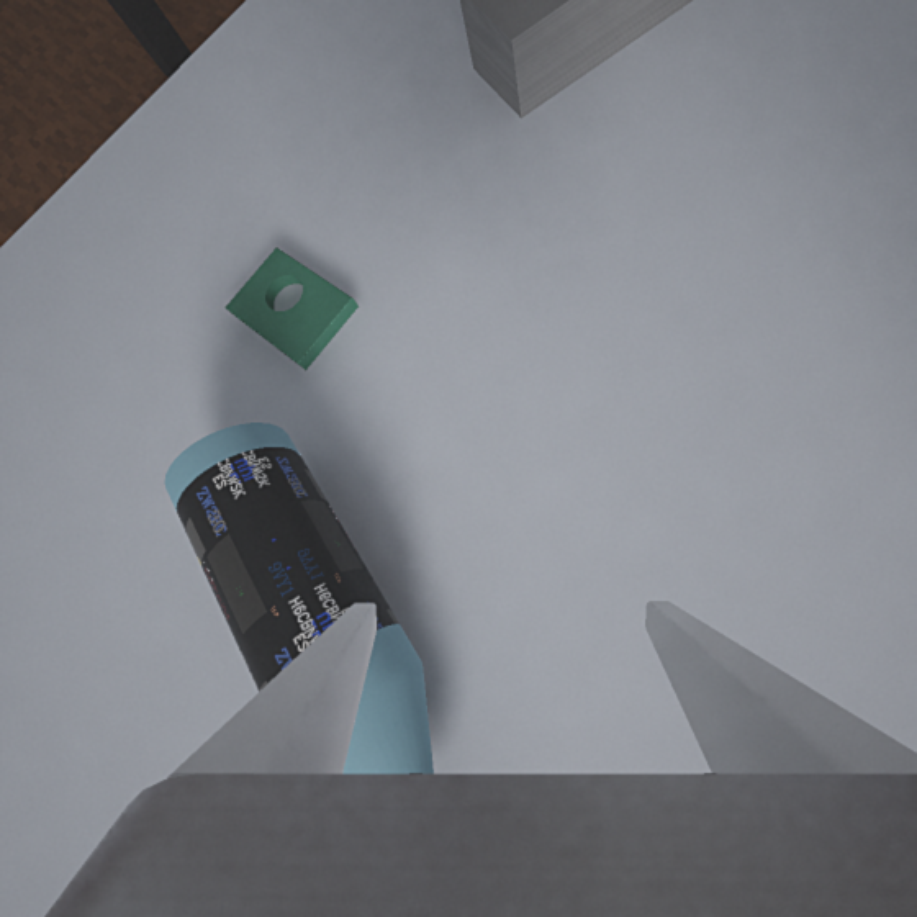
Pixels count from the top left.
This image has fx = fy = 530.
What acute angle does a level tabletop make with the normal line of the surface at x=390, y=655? 27 degrees
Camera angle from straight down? 20 degrees
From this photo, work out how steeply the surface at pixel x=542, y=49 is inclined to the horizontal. 90 degrees
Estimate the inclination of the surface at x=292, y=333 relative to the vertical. 90 degrees
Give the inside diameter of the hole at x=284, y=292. 24 millimetres
